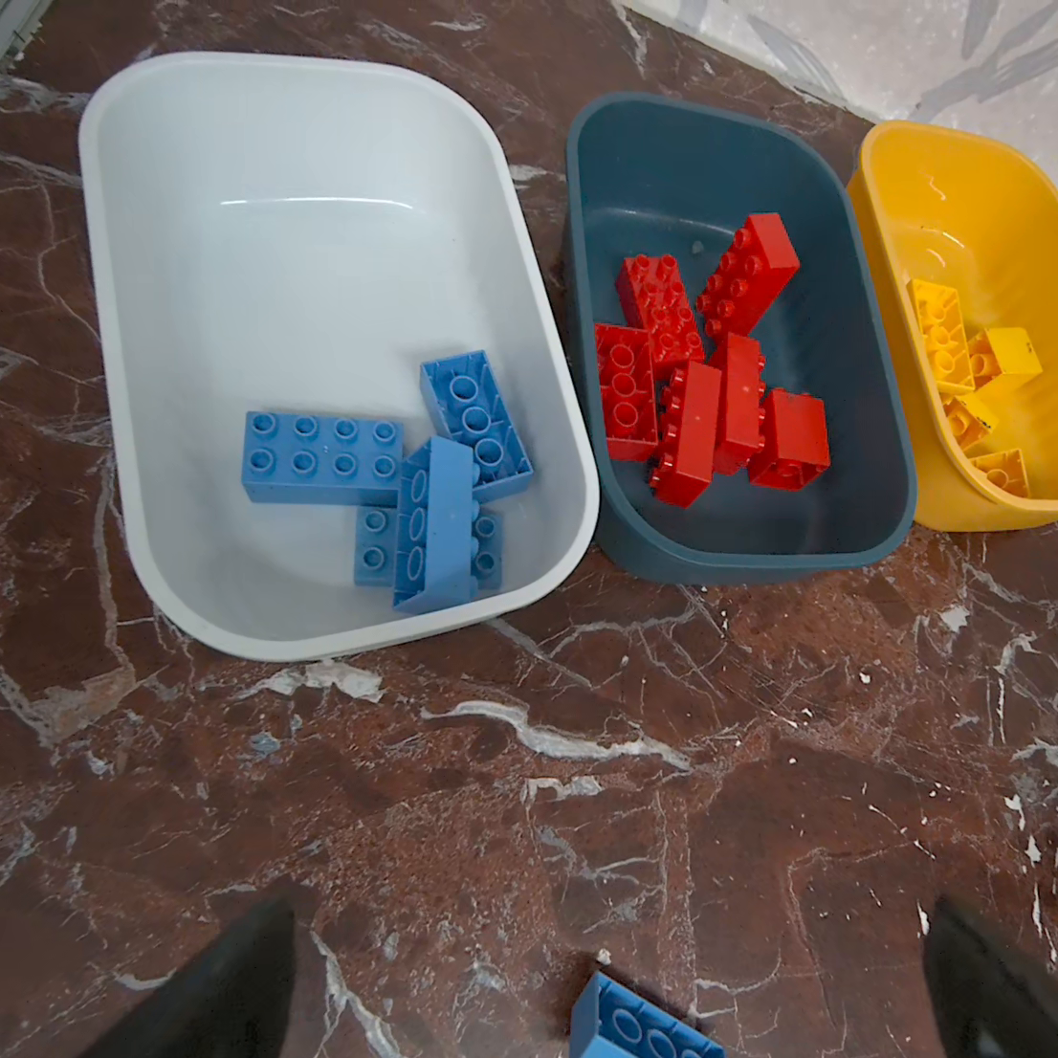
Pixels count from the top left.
Carrying the red lego located at (794, 456) to the blue brick located at (309, 460) means a horizontal move to the left in the frame.
direction to move the white tub located at (309, 241) to reach the red lego located at (794, 456), left or right: right
In the image, the yellow tub located at (966, 221) is, relative to the red lego located at (794, 456), on the right.
The vertical direction in the picture that takes the red lego located at (794, 456) to the yellow tub located at (966, 221) is up.
